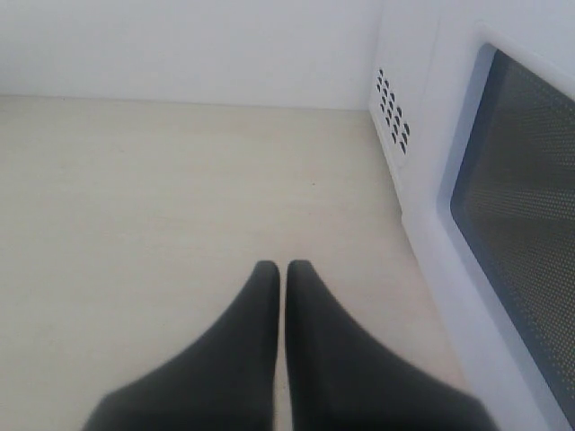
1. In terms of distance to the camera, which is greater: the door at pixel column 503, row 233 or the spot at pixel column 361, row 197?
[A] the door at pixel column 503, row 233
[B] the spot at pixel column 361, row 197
[B]
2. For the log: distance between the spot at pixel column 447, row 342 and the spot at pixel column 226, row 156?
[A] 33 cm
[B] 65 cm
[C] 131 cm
[A]
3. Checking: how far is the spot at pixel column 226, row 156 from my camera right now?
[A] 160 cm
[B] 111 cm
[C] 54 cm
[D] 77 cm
[C]
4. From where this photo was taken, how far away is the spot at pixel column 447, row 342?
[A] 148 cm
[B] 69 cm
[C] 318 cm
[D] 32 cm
[D]
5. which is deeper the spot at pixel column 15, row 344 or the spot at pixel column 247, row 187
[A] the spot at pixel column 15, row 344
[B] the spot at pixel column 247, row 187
[B]
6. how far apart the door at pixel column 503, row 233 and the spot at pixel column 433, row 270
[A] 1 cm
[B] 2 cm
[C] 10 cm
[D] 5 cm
[C]
